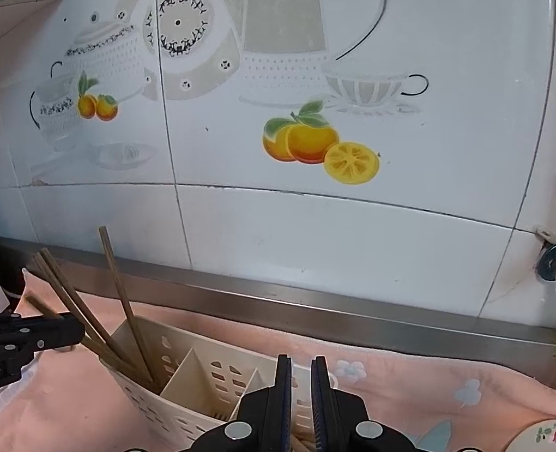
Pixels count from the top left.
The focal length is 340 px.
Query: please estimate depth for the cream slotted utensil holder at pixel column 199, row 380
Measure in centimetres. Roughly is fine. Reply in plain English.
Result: In camera coordinates, the cream slotted utensil holder at pixel column 199, row 380 has a depth of 28 cm.
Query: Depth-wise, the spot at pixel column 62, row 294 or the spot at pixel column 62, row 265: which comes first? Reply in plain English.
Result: The nearer to the camera, of the spot at pixel column 62, row 294 and the spot at pixel column 62, row 265, is the spot at pixel column 62, row 294.
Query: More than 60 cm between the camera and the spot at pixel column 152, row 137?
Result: No
